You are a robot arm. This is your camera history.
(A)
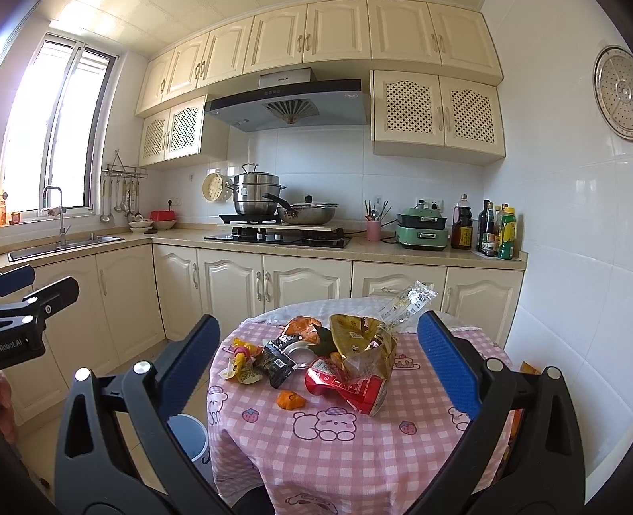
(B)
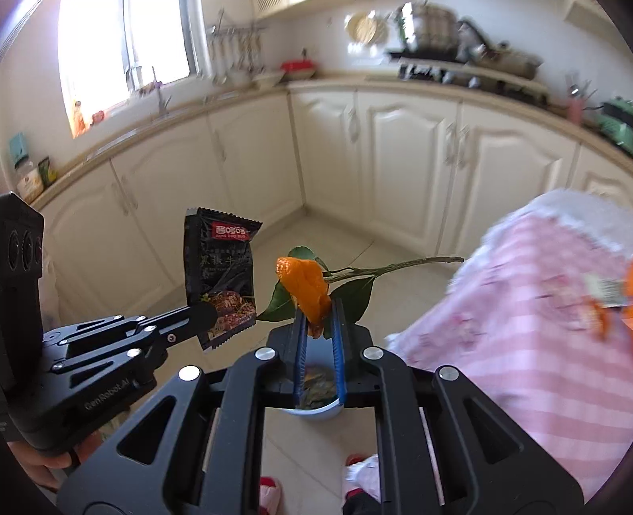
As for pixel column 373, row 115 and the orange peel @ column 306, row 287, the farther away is pixel column 373, row 115.
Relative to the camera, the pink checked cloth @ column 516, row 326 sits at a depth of 12 cm.
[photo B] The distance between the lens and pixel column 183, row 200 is 93 cm.
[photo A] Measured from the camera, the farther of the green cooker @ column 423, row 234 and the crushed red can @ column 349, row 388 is the green cooker.
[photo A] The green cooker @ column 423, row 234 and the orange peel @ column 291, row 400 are 96 cm apart.
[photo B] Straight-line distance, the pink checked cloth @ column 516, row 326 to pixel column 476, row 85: 85 cm.
